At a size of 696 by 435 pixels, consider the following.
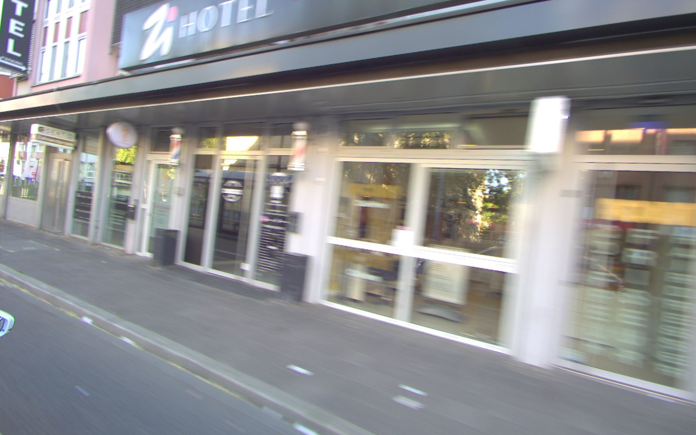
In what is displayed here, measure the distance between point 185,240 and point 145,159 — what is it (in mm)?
2385

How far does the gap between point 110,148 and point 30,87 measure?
3.69 m

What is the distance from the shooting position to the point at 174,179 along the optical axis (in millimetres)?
7911

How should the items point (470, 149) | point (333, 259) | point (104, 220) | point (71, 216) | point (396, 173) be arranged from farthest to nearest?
point (71, 216) → point (104, 220) → point (396, 173) → point (333, 259) → point (470, 149)

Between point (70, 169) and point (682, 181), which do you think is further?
point (70, 169)

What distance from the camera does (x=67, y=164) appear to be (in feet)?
33.5

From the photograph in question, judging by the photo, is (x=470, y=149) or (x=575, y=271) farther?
(x=470, y=149)

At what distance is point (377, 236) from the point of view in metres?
7.33

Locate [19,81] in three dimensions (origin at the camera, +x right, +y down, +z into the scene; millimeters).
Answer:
(-11576, -4911, 12541)

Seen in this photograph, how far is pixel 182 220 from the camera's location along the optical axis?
756cm

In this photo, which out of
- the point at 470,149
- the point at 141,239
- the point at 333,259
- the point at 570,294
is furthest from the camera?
the point at 141,239

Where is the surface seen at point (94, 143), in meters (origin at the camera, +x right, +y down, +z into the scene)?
(-7.40, -2.35, 10.39)

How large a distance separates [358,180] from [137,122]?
5484 millimetres

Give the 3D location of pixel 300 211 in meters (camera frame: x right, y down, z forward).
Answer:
(-0.81, -0.26, 5.93)

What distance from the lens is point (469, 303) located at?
25.7ft

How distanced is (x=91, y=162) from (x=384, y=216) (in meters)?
8.60

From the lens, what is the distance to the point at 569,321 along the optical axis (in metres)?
4.10

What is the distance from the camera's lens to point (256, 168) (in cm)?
669

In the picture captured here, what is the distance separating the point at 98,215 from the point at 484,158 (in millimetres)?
9515

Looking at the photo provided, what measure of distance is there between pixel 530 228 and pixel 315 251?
310 cm

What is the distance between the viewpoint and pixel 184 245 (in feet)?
24.7

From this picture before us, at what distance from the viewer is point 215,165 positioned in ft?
23.2

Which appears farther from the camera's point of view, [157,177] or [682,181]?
[157,177]
